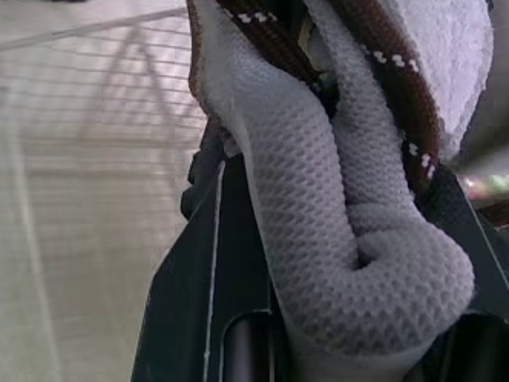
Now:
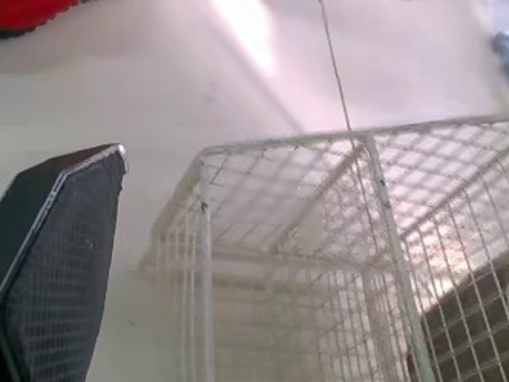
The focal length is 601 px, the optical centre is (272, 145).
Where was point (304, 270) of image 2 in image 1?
[111, 153]
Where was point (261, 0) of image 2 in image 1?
out of view
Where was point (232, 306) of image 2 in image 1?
[49, 192]
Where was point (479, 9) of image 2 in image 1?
out of view
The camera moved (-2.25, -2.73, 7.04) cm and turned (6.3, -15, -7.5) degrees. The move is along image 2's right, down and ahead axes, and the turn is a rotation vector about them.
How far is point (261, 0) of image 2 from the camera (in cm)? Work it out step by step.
Same point in image 1: out of view, so can't triangulate
Depth by eye ≈ 52.1 cm
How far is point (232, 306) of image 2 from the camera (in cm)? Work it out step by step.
Same point in image 1: (49, 192)
Lens distortion: small
With the camera's turn undone = (49, 192) rotated by (-6.3, 15, 7.5) degrees = (206, 236)
Disparity in y = 236 - 306 = -70 px
Pixels from centre = 236 - 145 = 91 px
Depth = (focal length * move down - pixels from centre * move ahead) / disparity = (601 * (-2.73) - 91 * 7.04) / (-70) = (-1640.73 - 640.64) / (-70) = -2281.37 / (-70) = 32.6 cm
